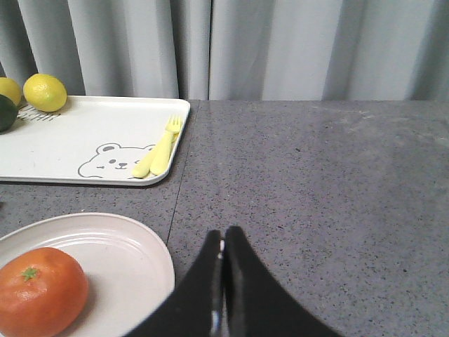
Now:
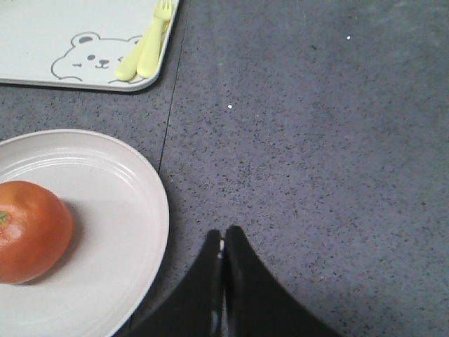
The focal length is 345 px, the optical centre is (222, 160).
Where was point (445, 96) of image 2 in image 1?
[414, 184]
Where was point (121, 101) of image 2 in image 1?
[135, 193]
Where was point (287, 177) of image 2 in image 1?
[281, 250]
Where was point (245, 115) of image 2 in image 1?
[241, 201]
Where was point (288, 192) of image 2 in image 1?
[282, 263]
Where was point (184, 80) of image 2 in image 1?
[190, 176]
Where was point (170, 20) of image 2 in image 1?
[178, 132]
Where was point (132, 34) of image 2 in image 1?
[148, 143]
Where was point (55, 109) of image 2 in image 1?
[78, 201]
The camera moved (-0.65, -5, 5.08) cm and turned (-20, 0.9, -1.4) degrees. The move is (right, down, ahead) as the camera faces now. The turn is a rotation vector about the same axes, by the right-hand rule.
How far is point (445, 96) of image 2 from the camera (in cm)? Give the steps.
Same point in image 1: (414, 184)
Lens distortion: small
Without the rotation = (414, 184) rotated by (20, -0.9, 1.4) degrees = (414, 66)
Disparity in x = 414 - 445 = -31 px
Pixels from centre = 414 - 222 = 192 px
Depth = (focal length · move right - pixels from centre · move ahead) / disparity = (345 · (-0.65) - 192 · 5.08) / (-31) = (-224.25 - 975.36) / (-31) = -1199.61 / (-31) = 38.7 cm
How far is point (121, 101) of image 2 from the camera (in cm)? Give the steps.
Same point in image 1: (135, 193)
Lens distortion: small
Without the rotation = (135, 193) rotated by (20, -0.9, 1.4) degrees = (127, 68)
Disparity in y = 68 - 101 = -33 px
Pixels from centre = 68 - 160 = -92 px
Depth = (focal length · move down - pixels from centre · move ahead) / disparity = (345 · (-5) - (-92) · 5.08) / (-33) = (-1725 - (-467.36)) / (-33) = -1257.64 / (-33) = 38.1 cm
